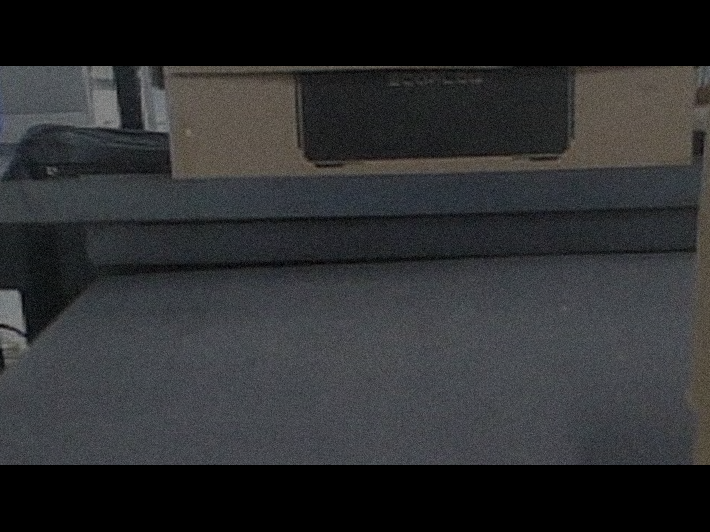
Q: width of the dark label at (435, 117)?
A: 7.5 cm
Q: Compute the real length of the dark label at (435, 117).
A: 24.2 cm
